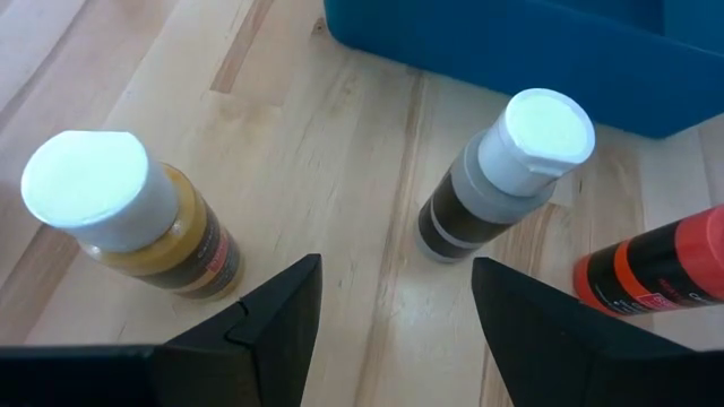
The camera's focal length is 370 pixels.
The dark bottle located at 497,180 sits 4.1 cm from the gripper's fingertips.
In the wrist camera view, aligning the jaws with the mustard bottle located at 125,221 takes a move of 6.6 cm to the left and 2.3 cm up.
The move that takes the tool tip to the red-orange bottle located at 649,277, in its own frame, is 10.6 cm to the right, 2.2 cm down and 3.3 cm forward.
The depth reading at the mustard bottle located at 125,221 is 8.5 cm.
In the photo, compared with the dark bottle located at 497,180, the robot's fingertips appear lower.
